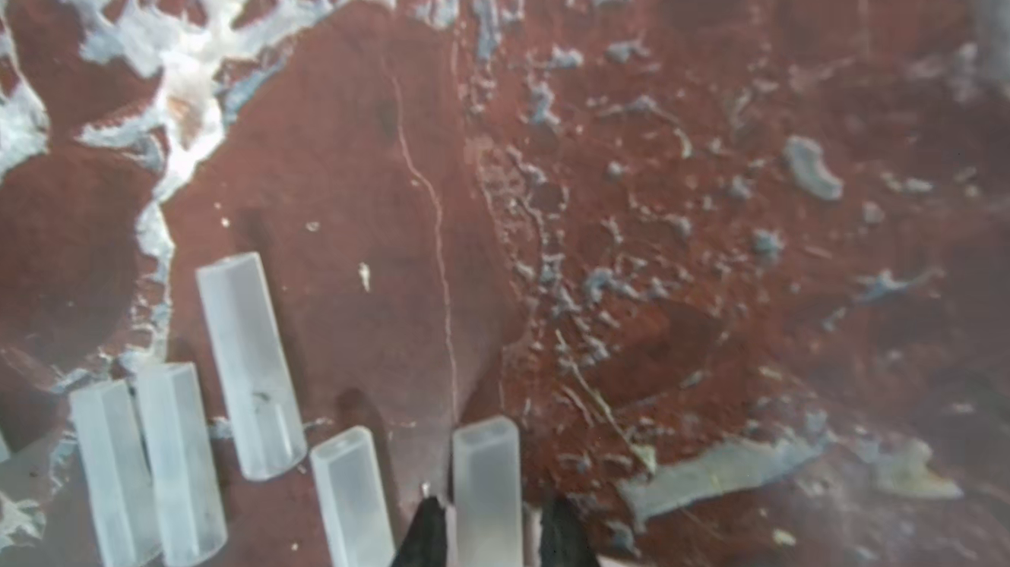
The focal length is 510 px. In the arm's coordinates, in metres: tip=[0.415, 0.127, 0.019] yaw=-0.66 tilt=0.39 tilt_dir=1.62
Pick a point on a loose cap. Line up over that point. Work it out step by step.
Loose cap: at (485, 542)
Spot straight below the gripper: (492, 524)
Gap right in the image ~ 0.000 m
Gap up in the image ~ -0.001 m
Image right, in the arm's axes = (cos(yaw), sin(yaw)) = (cos(-0.66), sin(-0.66)) = (0.790, -0.613)
Image up, in the arm's axes = (-sin(yaw), cos(yaw)) = (0.613, 0.790)
Move = gap right * image right + gap up * image up = 0.000 * (0.790, -0.613) + (-0.001) * (0.613, 0.790) = (-0.001, -0.001) m
Goal = tip + move = (0.415, 0.127) + (-0.001, -0.001) = (0.414, 0.126) m
Distance to move = sqrt((-0.001)**2 + (-0.001)**2) = 0.001 m
Lined up to begin with (within 0.02 m)? 0.001 < 0.02, so yes
